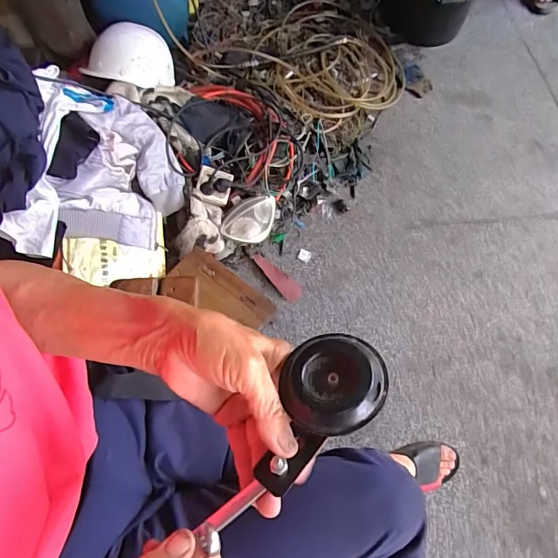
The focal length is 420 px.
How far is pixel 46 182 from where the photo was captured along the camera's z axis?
85.2 cm

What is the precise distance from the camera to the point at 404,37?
1.50 meters

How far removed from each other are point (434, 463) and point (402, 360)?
0.27 m

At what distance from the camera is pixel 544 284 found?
111.0 cm

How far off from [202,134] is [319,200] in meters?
0.37

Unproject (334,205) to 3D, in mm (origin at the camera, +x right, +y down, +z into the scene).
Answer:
(159, -209, 1202)

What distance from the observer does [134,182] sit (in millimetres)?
1059

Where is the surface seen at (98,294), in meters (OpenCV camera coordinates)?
(-0.140, 0.012, 0.329)

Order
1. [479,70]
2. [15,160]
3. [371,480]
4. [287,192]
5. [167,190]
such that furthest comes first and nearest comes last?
[479,70] > [287,192] > [167,190] > [15,160] > [371,480]

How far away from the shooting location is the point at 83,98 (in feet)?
3.37

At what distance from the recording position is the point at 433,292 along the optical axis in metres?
1.10

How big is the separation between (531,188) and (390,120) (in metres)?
0.47

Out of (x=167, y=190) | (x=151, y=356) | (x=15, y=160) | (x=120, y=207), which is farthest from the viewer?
(x=167, y=190)

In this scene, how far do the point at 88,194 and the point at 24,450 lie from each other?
2.380 feet

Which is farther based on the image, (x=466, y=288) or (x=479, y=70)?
(x=479, y=70)

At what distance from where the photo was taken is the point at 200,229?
102.1 cm

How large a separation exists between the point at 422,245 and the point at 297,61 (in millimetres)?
741

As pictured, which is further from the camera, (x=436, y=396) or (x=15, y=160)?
(x=436, y=396)

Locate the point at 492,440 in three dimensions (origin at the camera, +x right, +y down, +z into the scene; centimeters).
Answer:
(48.5, 36.7, 96.0)

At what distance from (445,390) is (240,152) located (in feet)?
2.67

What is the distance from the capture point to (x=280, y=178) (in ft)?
3.82

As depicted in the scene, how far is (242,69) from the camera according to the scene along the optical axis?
4.457 feet

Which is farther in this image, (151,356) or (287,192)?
(287,192)
